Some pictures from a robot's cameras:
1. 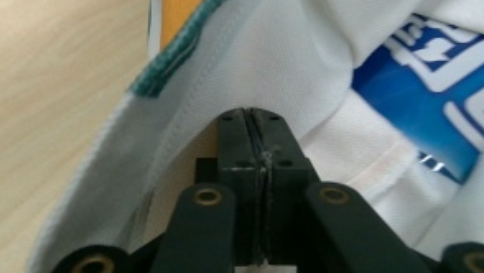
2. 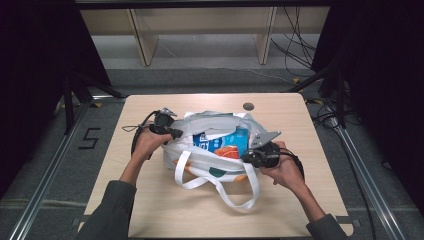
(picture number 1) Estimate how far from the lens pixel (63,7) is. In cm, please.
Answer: Approximately 20.9 centimeters.
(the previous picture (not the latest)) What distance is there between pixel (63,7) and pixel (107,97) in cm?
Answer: Approximately 7.0 centimeters.
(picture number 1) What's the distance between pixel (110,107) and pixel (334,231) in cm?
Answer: Approximately 15.9 centimeters.
